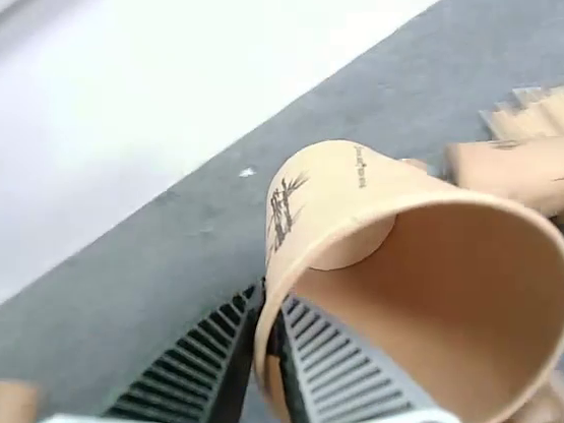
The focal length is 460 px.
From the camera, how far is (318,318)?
113mm

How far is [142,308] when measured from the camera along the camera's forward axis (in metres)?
0.440

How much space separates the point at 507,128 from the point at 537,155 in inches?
4.20

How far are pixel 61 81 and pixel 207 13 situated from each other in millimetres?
141

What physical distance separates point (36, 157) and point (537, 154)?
40.6 centimetres

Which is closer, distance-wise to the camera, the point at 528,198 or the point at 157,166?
the point at 528,198

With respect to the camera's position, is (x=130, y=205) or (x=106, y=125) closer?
(x=106, y=125)

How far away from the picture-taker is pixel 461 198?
109mm

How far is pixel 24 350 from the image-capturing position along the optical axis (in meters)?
0.461

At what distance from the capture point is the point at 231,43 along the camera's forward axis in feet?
1.493

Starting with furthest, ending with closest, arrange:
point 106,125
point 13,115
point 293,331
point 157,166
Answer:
point 157,166
point 106,125
point 13,115
point 293,331

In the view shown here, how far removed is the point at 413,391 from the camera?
86mm

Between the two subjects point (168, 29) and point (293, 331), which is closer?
point (293, 331)

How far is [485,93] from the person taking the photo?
1.417ft

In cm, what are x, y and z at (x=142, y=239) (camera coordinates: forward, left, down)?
(48.2, 14.6, 2.9)

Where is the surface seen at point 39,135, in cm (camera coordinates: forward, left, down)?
(40.4, 21.2, -6.6)

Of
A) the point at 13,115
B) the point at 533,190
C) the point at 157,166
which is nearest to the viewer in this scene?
the point at 533,190

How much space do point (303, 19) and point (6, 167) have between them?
318 millimetres

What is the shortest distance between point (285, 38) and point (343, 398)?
452 millimetres

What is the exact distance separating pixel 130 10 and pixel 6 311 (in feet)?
1.127

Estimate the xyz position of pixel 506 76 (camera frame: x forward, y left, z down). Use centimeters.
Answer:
(43.3, -20.9, -12.5)

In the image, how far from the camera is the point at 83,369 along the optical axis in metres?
0.428

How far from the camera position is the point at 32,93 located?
1.228 feet
